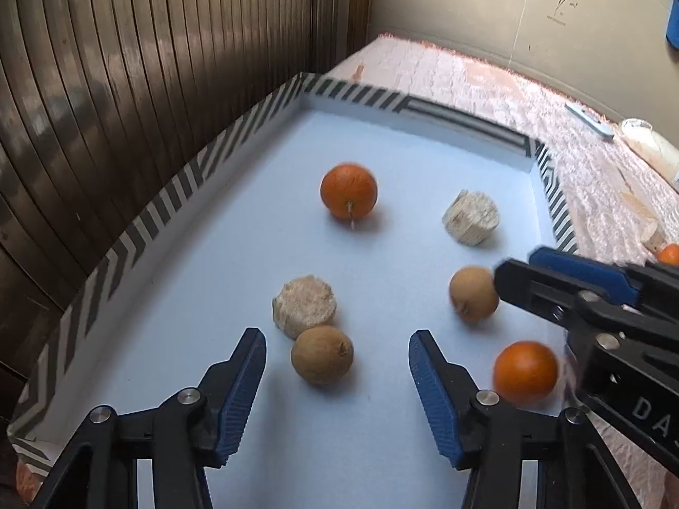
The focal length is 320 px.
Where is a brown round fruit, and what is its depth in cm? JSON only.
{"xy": [321, 351], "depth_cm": 11.6}
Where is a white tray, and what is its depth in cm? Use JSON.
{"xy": [344, 492], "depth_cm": 10.2}
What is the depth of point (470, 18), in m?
0.540
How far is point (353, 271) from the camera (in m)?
0.165
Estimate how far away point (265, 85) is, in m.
0.437
